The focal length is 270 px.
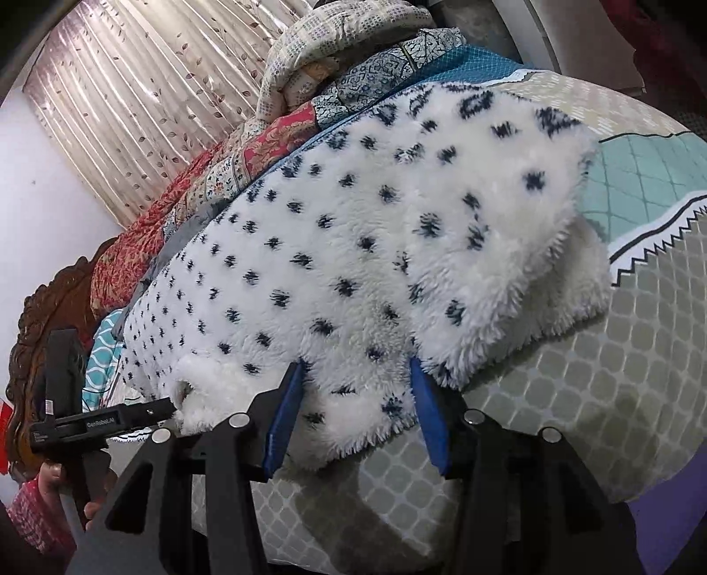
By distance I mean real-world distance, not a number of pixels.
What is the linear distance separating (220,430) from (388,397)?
0.074 meters

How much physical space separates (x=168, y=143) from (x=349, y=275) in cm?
161.7

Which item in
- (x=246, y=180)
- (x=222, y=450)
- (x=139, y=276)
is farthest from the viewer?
(x=139, y=276)

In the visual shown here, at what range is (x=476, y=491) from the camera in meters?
0.050

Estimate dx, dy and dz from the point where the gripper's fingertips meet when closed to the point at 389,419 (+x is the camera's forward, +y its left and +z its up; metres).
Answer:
(-0.014, -0.015, -0.017)

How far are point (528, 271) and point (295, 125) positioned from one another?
732 mm

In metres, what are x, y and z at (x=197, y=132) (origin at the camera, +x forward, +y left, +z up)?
(1.046, 0.823, 0.888)

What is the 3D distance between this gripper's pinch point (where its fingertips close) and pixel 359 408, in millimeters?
16

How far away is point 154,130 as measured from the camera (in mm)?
961

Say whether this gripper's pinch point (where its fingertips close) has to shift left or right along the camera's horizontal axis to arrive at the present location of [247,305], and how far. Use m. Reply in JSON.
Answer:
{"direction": "left", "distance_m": 0.058}

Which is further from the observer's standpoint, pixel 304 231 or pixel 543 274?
pixel 304 231

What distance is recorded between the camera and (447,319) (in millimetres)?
100

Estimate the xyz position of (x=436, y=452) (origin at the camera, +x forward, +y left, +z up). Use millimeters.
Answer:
(75, -26, -48)

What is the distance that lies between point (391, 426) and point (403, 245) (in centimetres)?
8.2

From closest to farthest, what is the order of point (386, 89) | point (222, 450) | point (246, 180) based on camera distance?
1. point (222, 450)
2. point (386, 89)
3. point (246, 180)

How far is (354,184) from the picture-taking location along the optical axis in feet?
0.395

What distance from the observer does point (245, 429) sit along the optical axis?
0.073m

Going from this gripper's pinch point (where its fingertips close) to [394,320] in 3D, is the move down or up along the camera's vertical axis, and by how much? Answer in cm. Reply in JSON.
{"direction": "up", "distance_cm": 2.8}

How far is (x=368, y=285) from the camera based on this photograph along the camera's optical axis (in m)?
0.117

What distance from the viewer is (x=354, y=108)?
1.888 ft

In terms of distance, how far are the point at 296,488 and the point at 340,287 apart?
119 millimetres

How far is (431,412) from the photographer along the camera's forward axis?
0.289ft

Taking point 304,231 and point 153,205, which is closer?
point 304,231

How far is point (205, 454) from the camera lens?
6.2 centimetres

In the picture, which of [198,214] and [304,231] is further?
[198,214]

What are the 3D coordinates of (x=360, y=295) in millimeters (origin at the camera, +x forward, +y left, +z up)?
(118, -2, 3)

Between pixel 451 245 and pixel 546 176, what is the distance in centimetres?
4.6
